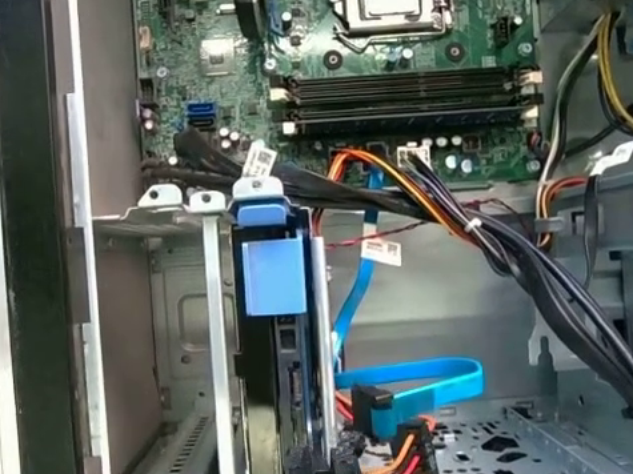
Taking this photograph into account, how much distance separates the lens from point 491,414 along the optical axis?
0.335 m

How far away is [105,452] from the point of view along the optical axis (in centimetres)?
16.8

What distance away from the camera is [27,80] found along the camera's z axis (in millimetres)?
164

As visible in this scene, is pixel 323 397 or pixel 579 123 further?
pixel 579 123

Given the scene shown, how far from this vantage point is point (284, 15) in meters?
0.318

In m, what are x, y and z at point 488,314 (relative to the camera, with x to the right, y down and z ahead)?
(0.111, 0.051, 0.346)

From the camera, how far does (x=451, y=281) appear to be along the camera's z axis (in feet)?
1.133

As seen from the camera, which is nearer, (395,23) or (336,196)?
(336,196)

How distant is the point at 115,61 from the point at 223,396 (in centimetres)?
19.8

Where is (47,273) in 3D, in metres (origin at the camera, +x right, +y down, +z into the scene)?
(-0.086, 0.012, 0.163)

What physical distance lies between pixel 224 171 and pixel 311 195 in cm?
4.5

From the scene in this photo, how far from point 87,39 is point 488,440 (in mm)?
296

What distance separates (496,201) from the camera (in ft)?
1.075

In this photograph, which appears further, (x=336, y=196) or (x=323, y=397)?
(x=336, y=196)

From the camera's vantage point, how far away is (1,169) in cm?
16.3

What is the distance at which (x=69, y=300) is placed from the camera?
0.546 feet

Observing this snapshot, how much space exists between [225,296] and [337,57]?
193 millimetres
